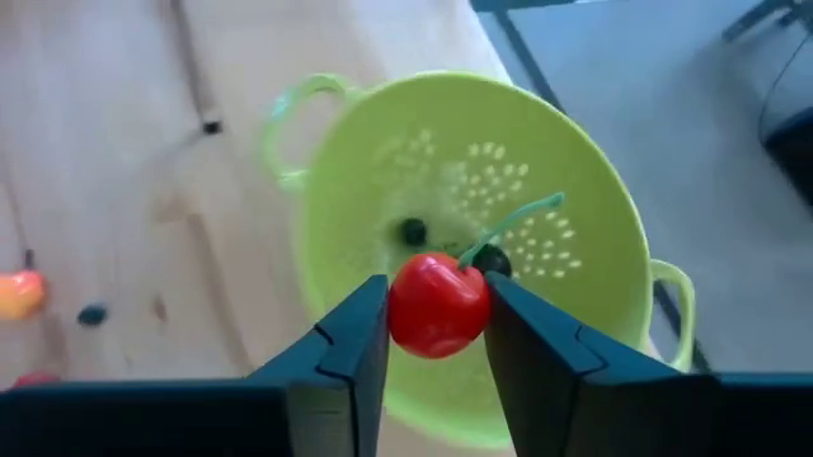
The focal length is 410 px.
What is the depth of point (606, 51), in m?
1.880
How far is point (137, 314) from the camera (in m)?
0.305
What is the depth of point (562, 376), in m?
0.063
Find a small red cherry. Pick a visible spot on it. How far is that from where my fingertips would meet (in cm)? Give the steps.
Where the fingertips would meet: pixel (444, 298), depth ≈ 10.9 cm
Small red cherry: pixel (437, 305), depth ≈ 9.5 cm
Forward = object depth - fingertip depth = 9.5 - 10.9 = -1.4 cm
Right of the fingertips ≈ -0.3 cm
Down from the fingertips ≈ -0.1 cm
Distance = sqrt(forward^2 + right^2 + down^2) = sqrt((-1.4)^2 + (-0.3)^2 + (-0.1)^2) = 1.4 cm
